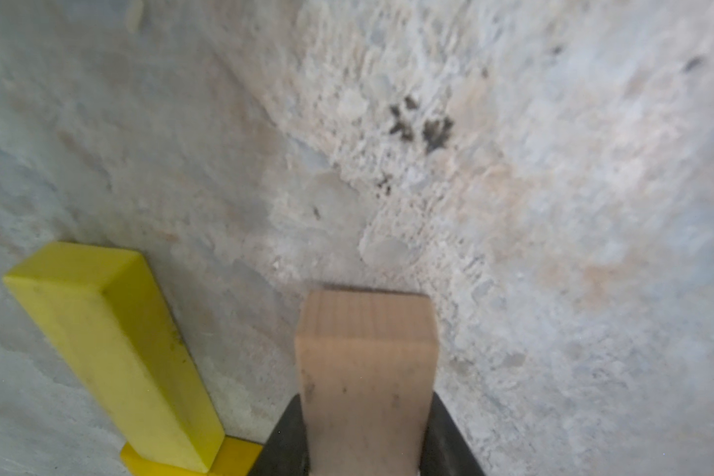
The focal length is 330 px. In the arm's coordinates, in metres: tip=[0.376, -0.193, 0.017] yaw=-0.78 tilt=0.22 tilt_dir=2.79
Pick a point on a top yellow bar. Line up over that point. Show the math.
Top yellow bar: pixel (86, 292)
Spot straight below the gripper: (366, 403)
Gap right in the picture ≈ -0.063 m
Gap up in the picture ≈ 0.041 m
Picture right, in the arm's axes = (cos(yaw), sin(yaw)) = (cos(-0.78), sin(-0.78)) = (0.711, -0.703)
Picture up, in the arm's axes = (-sin(yaw), cos(yaw)) = (0.703, 0.711)
Move = gap right × picture right + gap up × picture up = -0.063 × (0.711, -0.703) + 0.041 × (0.703, 0.711) = (-0.016, 0.073) m
Target = tip + move = (0.376, -0.193) + (-0.016, 0.073) = (0.360, -0.120) m
Length of the move = √((-0.016)² + 0.073²) = 0.075 m
Lined up already (within 0.02 m)? 0.075 ≥ 0.02, so no
